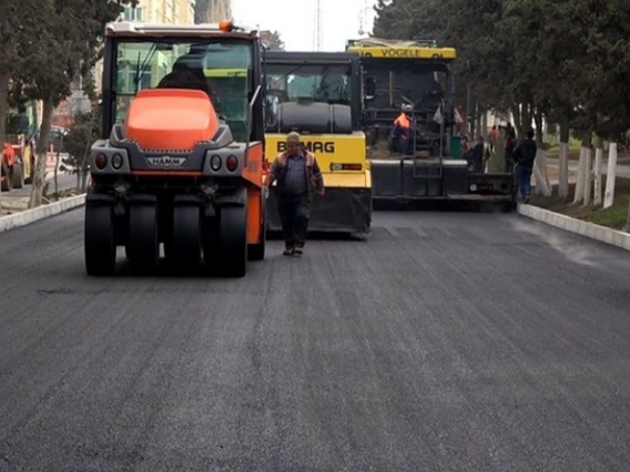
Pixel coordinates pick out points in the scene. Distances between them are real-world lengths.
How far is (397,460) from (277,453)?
2.10ft

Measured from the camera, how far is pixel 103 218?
1685 centimetres

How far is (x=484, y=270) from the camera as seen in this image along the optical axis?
18.6m

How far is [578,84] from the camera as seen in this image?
97.2 ft

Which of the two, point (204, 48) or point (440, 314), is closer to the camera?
point (440, 314)

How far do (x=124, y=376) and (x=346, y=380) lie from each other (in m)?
1.52

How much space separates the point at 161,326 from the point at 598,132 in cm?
1912

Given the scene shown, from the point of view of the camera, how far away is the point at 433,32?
4857cm

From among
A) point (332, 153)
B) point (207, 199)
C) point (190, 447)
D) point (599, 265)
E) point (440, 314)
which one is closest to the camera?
point (190, 447)

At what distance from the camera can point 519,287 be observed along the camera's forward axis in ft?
54.3

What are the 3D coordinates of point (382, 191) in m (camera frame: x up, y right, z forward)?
(1.01, 1.51, 32.62)

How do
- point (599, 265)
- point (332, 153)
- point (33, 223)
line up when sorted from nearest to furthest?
point (599, 265)
point (332, 153)
point (33, 223)

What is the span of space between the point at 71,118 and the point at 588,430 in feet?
123

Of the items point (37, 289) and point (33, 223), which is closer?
point (37, 289)

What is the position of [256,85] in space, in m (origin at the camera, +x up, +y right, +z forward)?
(1.88, -0.73, 18.14)

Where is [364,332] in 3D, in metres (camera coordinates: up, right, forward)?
(-0.83, 0.42, 12.38)

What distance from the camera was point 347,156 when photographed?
24.3m

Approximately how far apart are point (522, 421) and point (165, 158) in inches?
352

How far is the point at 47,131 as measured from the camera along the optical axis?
35886mm

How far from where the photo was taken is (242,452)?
7718mm

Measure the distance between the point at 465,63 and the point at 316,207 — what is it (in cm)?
1792

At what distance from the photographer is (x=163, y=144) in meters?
16.9

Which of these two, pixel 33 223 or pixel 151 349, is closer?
pixel 151 349
